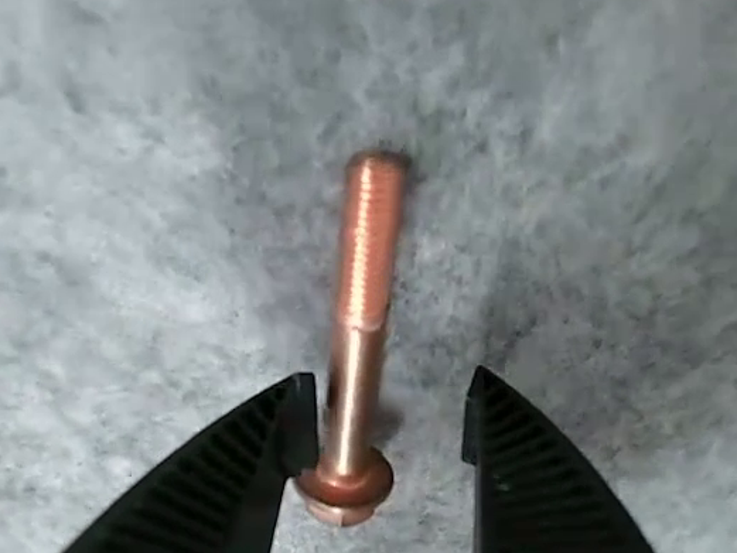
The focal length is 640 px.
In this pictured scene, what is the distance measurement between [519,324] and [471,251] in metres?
0.02

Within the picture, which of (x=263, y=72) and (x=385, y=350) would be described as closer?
(x=263, y=72)

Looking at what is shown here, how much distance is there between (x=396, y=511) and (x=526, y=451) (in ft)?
0.18

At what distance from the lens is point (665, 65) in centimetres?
10.1

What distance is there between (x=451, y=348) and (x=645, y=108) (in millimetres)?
53

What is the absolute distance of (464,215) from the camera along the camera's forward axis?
0.11 meters

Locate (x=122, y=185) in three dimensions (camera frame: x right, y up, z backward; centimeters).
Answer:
(-4.1, 1.5, -10.7)

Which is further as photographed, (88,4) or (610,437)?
(610,437)

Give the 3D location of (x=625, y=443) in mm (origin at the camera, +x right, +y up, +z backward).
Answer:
(55, -35, -139)

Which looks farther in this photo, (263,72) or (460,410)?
(460,410)

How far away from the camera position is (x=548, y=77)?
0.332 feet

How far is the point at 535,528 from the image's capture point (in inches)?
3.44

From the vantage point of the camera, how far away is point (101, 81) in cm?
9.8

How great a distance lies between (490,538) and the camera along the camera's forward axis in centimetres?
8.5

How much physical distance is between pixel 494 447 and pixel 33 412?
9.2cm

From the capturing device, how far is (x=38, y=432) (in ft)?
0.43

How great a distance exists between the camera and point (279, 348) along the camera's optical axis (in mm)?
124

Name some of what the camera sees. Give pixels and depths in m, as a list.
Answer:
- copper-coloured metal bolt [362, 297]: 0.109 m
